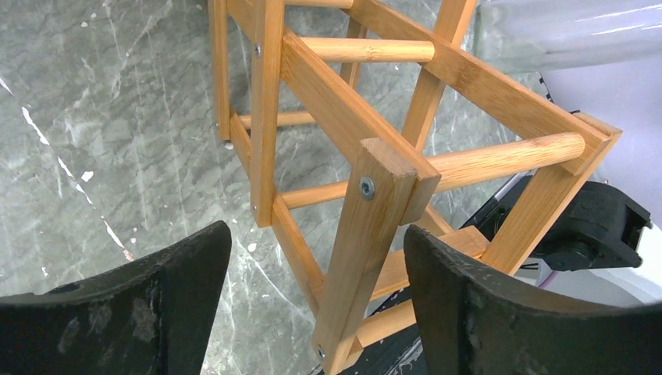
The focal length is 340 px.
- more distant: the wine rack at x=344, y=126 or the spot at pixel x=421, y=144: The spot at pixel x=421, y=144.
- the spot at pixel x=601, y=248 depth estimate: 12.5 inches.
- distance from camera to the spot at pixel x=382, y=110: 15.3 inches.
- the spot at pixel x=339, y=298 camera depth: 5.4 inches.
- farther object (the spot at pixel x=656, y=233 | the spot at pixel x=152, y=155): The spot at pixel x=656, y=233.
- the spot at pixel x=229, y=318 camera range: 11.6 inches.
